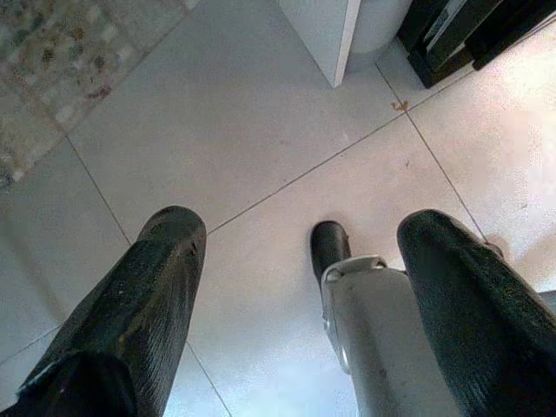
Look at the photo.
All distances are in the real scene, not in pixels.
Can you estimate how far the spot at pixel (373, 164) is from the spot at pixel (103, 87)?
Around 51.9 cm
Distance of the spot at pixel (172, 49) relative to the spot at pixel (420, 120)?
Around 45.8 cm
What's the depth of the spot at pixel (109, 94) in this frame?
Around 66.0 cm
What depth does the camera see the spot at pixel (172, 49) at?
Around 63.8 cm
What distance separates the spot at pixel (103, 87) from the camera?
Around 66.0 cm
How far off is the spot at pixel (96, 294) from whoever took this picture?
Around 6.4 cm
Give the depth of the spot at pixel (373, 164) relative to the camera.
Around 60.1 cm
